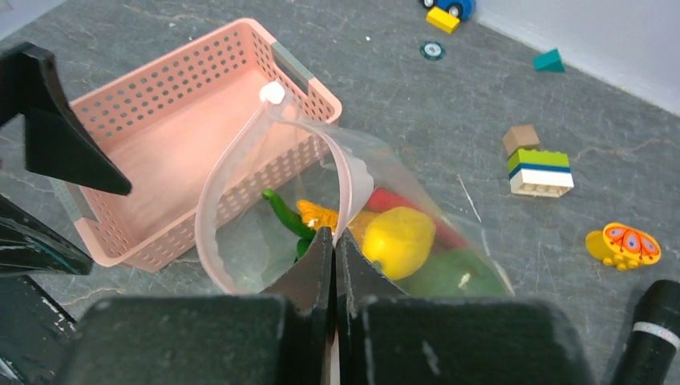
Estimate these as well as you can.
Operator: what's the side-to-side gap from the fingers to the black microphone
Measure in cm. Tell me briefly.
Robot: Maybe 32.0 centimeters right.
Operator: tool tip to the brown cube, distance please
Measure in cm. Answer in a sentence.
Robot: I estimate 40.1 centimeters.
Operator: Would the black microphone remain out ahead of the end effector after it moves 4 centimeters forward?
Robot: no
